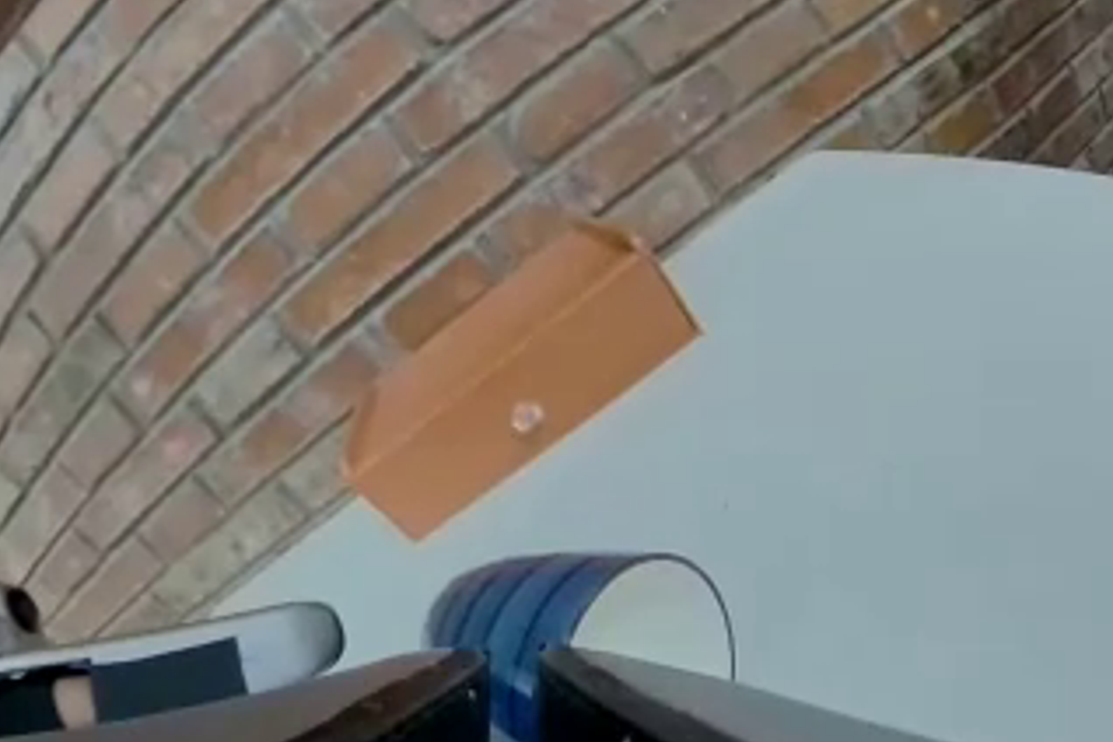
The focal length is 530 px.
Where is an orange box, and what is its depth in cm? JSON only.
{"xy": [589, 316], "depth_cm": 30.8}
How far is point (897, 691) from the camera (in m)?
0.120
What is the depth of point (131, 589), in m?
0.535
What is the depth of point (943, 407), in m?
0.171
